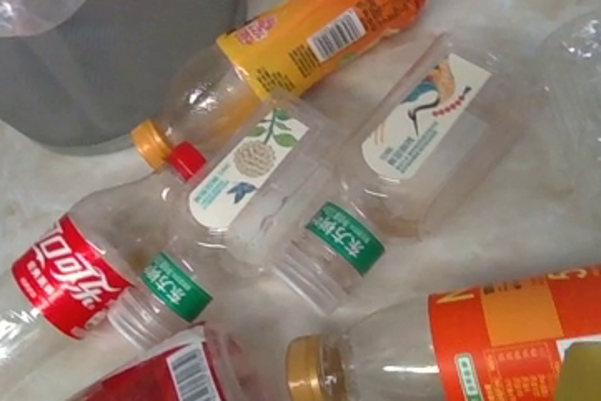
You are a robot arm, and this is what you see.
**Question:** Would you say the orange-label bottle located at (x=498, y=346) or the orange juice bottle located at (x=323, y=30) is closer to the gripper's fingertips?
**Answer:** The orange-label bottle

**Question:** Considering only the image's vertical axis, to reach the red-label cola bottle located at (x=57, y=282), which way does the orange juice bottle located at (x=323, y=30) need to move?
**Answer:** Down

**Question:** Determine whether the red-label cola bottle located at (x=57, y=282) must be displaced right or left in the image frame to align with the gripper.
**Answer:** Right

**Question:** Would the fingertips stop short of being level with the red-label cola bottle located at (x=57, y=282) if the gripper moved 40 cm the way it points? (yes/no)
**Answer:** No

